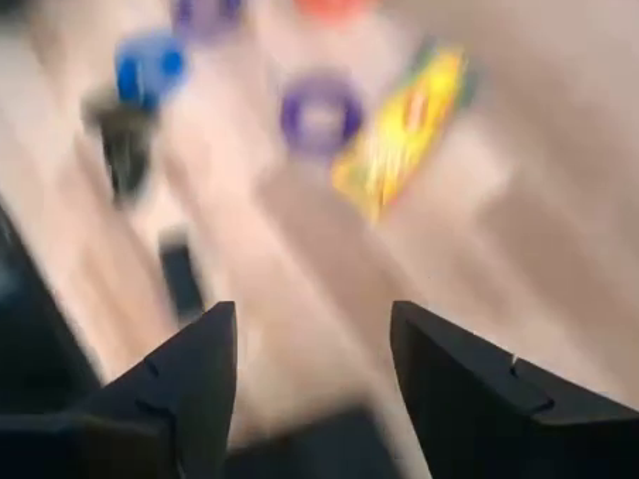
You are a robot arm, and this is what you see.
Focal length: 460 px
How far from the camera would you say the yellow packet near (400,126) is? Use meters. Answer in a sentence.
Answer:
The yellow packet near (400,126) appears at a camera distance of 0.271 meters.
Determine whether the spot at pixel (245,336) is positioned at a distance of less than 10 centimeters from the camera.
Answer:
Nope
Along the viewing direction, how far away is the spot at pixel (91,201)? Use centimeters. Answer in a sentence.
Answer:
The spot at pixel (91,201) is at a depth of 34.4 centimeters.
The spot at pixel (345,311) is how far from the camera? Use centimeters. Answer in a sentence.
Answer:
From the lens, the spot at pixel (345,311) is about 29.4 centimeters away.
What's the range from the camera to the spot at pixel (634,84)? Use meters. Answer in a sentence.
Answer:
The spot at pixel (634,84) is at a depth of 0.256 meters.
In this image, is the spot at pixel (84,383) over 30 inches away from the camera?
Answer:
Nope
